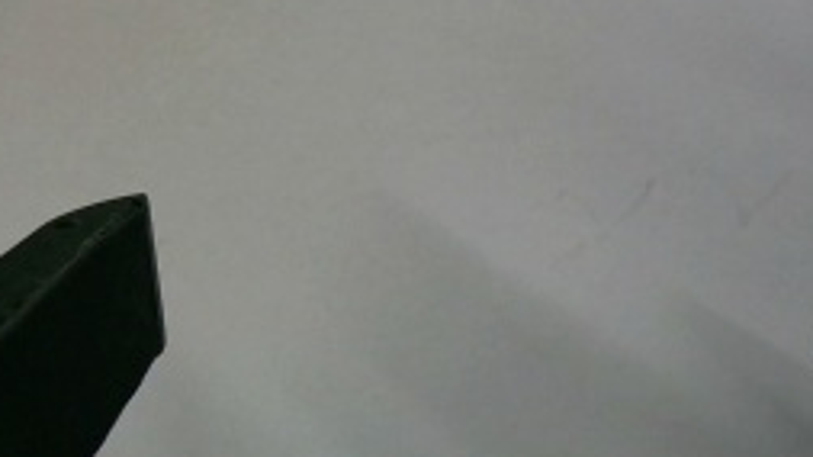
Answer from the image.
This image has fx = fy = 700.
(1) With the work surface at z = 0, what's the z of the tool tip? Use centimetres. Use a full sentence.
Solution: To bring its tips level with the work surface, the hand must descend 2.8 centimetres.
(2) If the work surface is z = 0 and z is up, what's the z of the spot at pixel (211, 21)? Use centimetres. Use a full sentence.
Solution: The spot at pixel (211, 21) is 0.0 centimetres above the work surface.
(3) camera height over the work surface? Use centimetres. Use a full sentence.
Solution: The lens's height over the work surface is 12.4 centimetres.
